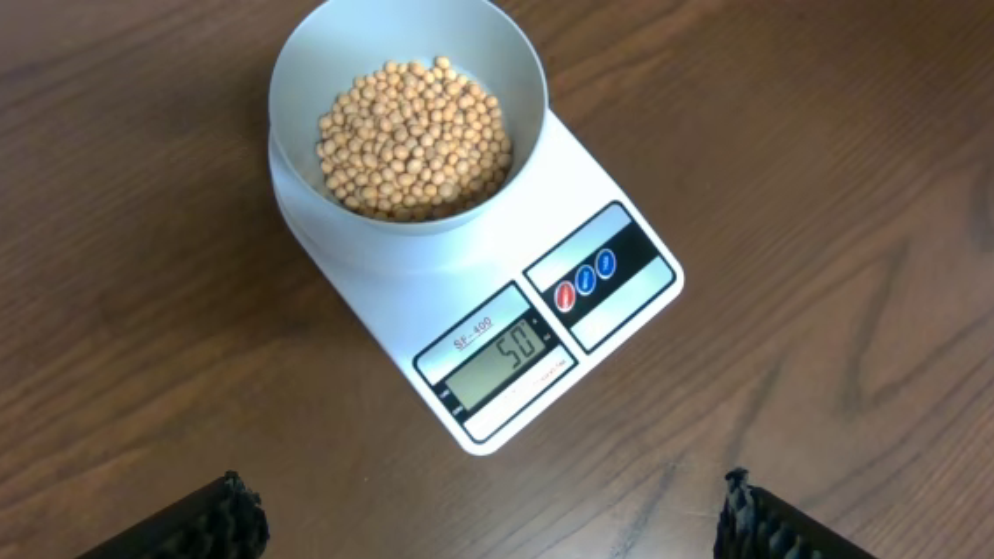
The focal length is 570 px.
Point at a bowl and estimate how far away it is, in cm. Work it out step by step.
Pixel: (356, 34)
Edge pixels: (270, 117), (544, 117)
Span in pixels = 544 − 270 = 274 px
Real span ≈ 11.6 cm
Depth = focal length × real span ÷ span in pixels = 570 × 11.6 ÷ 274 = 24.1 cm
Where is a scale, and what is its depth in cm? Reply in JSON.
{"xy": [500, 295], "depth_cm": 29.5}
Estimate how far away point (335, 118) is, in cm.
27.8
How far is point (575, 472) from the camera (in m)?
0.300
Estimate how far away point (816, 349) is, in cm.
32.3
